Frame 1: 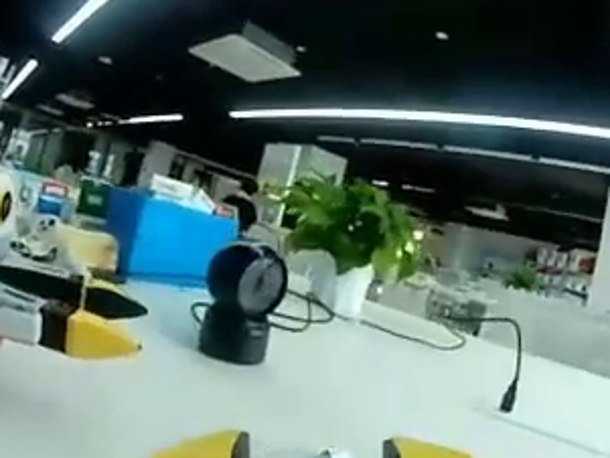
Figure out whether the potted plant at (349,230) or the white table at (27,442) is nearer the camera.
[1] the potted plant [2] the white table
2
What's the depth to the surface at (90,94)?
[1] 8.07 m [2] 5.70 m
2
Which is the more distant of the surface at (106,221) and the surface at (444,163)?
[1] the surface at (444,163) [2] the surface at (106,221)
1
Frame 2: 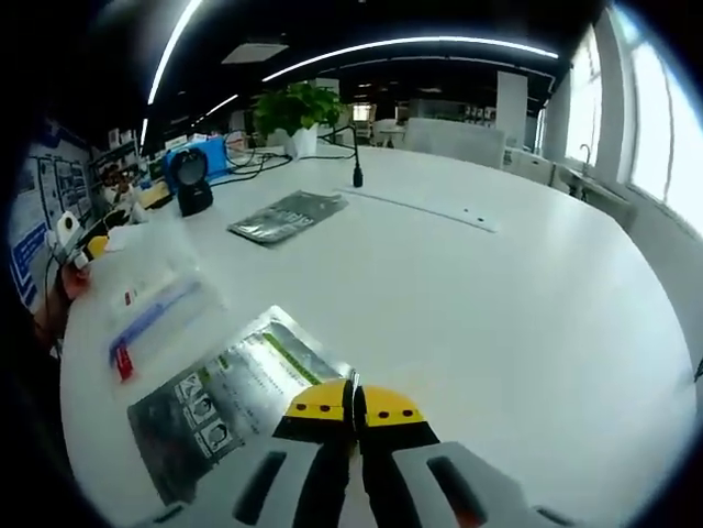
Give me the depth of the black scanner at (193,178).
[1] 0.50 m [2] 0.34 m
2
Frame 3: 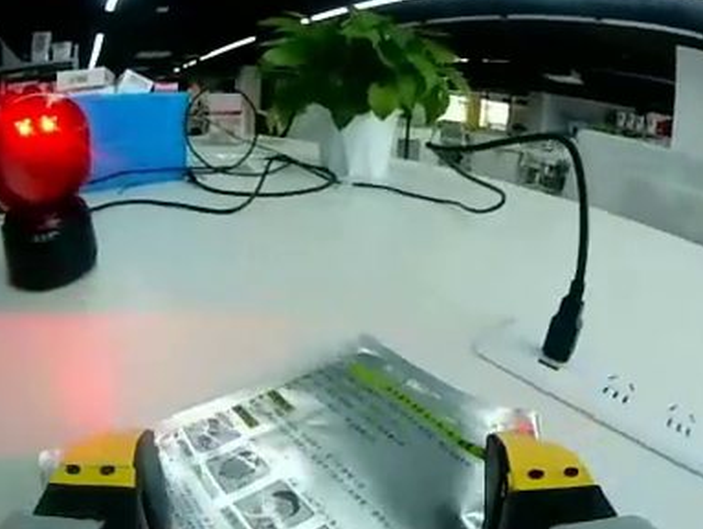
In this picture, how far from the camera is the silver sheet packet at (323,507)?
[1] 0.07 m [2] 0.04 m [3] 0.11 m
3
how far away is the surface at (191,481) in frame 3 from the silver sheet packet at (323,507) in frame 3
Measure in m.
0.04 m
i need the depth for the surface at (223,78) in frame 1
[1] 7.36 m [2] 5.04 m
2
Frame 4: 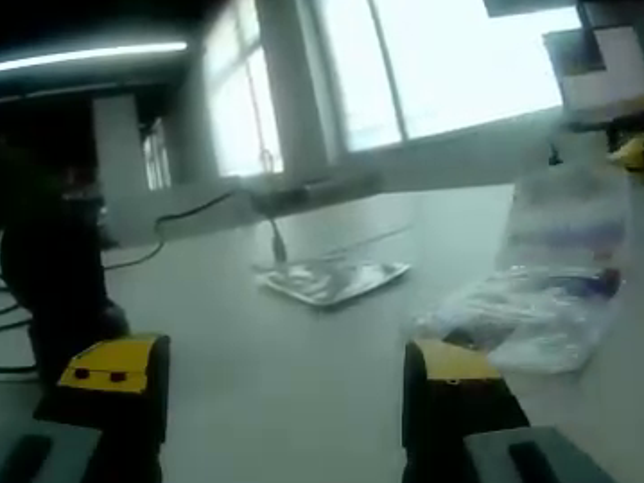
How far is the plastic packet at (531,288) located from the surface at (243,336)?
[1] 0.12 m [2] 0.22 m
2
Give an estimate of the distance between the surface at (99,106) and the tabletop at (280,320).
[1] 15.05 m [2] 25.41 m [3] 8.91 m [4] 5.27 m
4
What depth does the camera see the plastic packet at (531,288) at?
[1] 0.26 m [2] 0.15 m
1
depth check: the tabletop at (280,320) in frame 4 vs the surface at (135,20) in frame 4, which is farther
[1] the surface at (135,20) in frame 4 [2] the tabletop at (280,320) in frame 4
1
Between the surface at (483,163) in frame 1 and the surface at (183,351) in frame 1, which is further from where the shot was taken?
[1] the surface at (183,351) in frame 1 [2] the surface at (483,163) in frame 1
2
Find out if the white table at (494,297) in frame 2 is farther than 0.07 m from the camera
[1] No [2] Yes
2
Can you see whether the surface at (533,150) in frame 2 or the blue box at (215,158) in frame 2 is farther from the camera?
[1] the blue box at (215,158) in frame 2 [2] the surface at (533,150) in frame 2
2
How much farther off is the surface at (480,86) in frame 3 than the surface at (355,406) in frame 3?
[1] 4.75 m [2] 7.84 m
1
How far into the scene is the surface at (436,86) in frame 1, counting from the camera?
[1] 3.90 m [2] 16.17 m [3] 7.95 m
1
